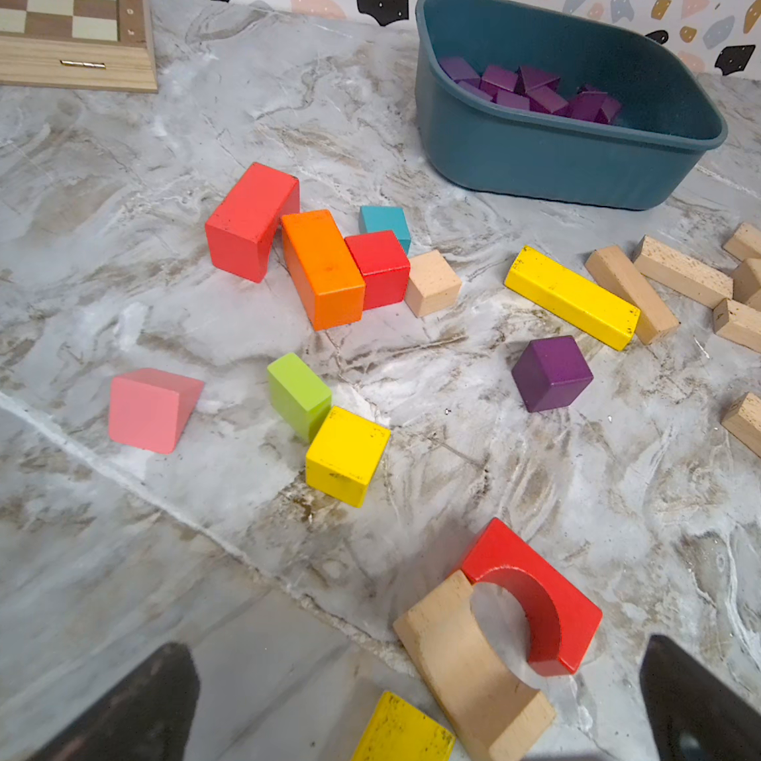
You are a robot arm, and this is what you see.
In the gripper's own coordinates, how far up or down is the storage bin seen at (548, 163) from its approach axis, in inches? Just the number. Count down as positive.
-3.6
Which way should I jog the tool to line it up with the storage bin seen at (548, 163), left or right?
right
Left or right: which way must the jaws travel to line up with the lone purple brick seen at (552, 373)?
right
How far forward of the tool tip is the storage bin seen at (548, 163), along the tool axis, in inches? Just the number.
12.2
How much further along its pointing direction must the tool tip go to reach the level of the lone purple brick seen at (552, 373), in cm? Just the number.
15.9
